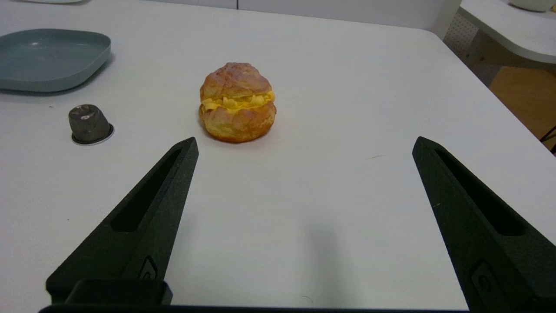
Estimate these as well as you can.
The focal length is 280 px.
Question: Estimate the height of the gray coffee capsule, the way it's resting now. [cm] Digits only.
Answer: 2.8

